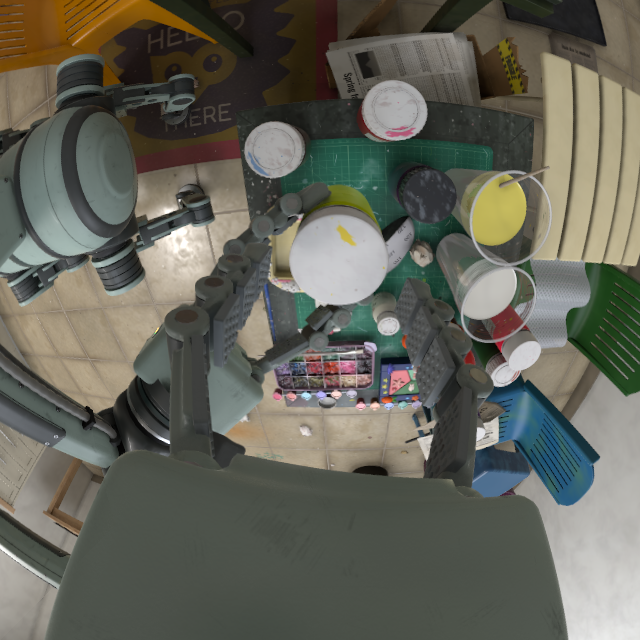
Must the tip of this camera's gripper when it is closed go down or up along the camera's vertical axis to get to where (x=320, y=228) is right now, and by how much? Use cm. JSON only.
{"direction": "up", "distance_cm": 3.9}

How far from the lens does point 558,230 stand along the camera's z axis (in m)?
0.36

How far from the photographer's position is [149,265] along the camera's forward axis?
93.6cm

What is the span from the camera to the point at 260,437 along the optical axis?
1.44 metres

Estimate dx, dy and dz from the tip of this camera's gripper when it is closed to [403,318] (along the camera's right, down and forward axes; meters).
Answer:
(0.035, 0.013, 0.004)

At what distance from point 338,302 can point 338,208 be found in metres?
0.06

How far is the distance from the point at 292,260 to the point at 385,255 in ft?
0.18

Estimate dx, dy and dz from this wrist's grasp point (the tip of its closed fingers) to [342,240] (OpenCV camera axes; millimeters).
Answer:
(5, -33, 22)

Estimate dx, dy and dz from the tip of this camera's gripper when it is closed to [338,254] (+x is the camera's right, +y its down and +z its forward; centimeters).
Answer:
(0.3, -2.5, 2.7)

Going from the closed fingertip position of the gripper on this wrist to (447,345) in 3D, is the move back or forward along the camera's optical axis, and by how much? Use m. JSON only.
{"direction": "back", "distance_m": 0.039}

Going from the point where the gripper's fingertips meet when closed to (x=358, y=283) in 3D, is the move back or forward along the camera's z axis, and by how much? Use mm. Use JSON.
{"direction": "forward", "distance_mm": 37}

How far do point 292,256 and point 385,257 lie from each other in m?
0.06

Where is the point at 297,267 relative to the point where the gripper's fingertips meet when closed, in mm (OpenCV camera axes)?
(-22, -18, 34)

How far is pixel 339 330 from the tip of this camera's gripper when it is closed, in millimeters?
359

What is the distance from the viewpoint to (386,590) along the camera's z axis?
28 mm

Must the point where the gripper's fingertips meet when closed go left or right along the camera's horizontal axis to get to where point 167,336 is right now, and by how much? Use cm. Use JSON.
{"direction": "left", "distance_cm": 5.6}

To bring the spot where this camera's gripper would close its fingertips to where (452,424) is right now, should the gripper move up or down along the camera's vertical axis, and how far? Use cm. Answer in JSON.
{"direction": "down", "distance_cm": 4.5}

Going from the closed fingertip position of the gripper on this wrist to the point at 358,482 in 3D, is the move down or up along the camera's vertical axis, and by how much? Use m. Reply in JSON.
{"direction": "down", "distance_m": 0.043}

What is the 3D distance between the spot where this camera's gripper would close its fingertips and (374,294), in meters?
0.34

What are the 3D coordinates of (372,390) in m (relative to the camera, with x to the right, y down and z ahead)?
(0.108, 0.145, 0.603)
